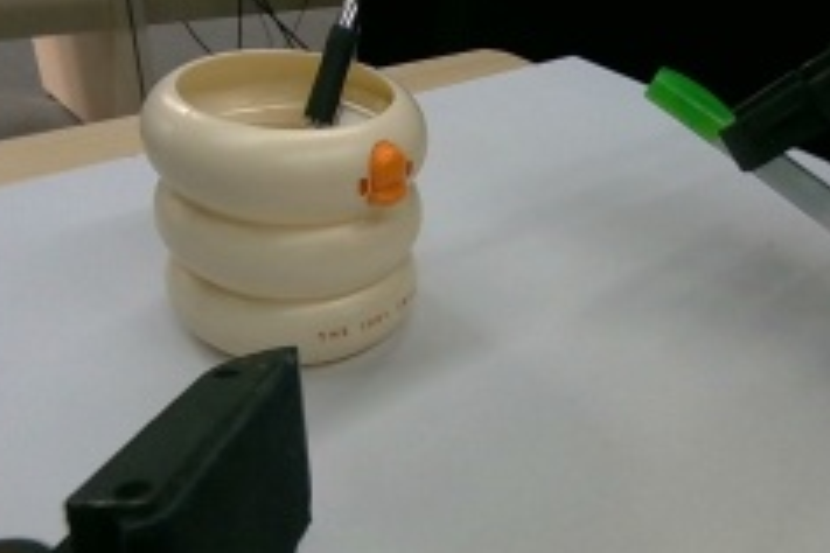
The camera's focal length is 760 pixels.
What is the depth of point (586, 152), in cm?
51.9
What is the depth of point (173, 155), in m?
0.256
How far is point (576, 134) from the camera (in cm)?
53.9
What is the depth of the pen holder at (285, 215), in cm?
27.6
